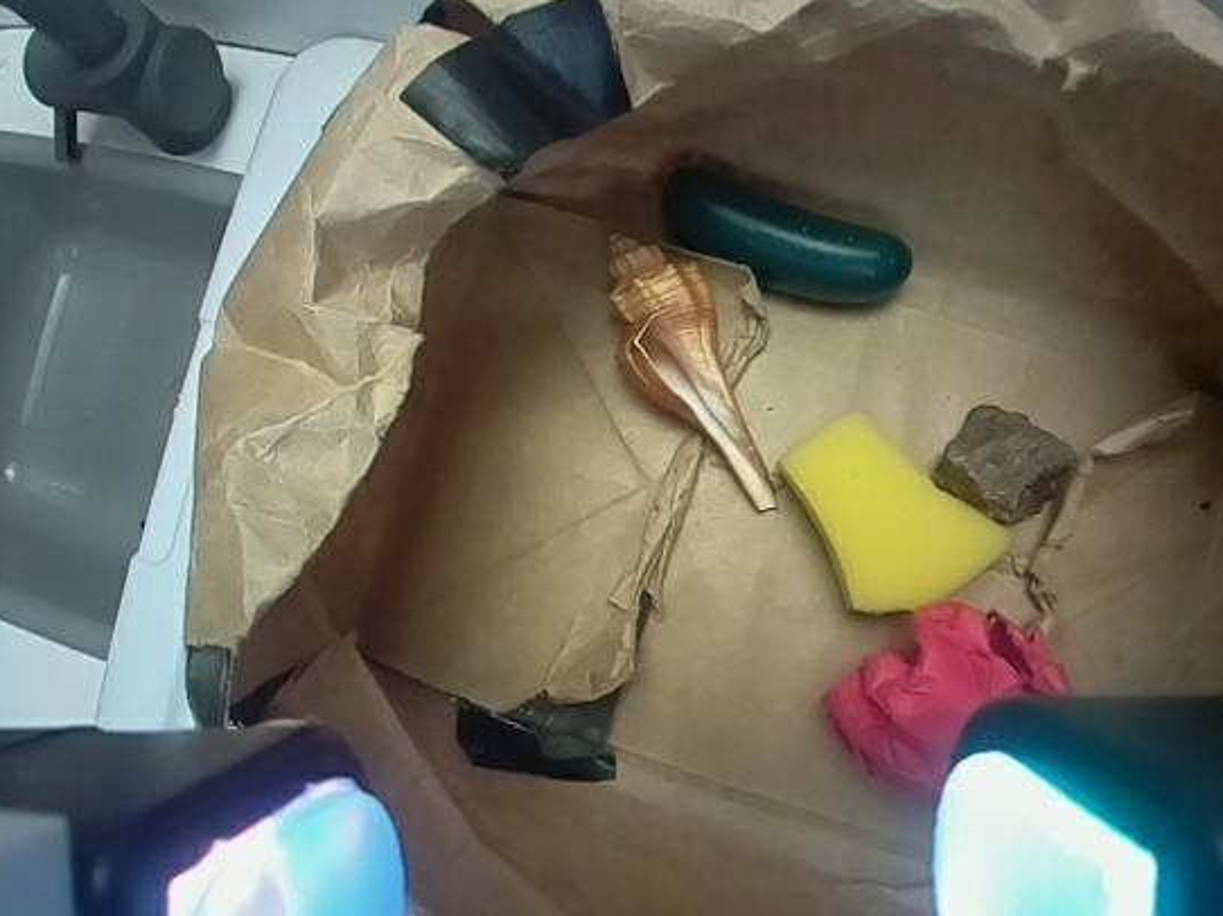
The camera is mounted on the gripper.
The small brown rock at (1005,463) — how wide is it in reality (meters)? about 0.032 meters
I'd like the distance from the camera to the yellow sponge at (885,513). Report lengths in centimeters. about 18.9 centimeters
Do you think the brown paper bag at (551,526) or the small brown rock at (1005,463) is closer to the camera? the small brown rock
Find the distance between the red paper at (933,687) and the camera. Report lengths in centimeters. about 16.9 centimeters
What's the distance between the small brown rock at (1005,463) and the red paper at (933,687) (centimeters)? about 6.1 centimeters
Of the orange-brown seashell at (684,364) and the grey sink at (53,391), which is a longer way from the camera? the grey sink
